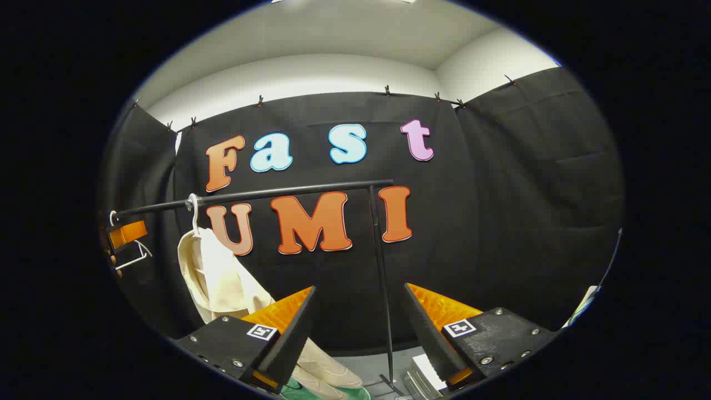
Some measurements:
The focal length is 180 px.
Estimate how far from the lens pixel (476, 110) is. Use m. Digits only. 0.889
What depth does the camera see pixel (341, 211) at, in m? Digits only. 0.860
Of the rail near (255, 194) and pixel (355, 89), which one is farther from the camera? pixel (355, 89)
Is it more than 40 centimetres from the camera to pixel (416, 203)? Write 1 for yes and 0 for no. 1
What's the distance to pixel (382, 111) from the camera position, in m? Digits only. 0.976
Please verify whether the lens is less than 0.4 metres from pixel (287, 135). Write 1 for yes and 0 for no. 0
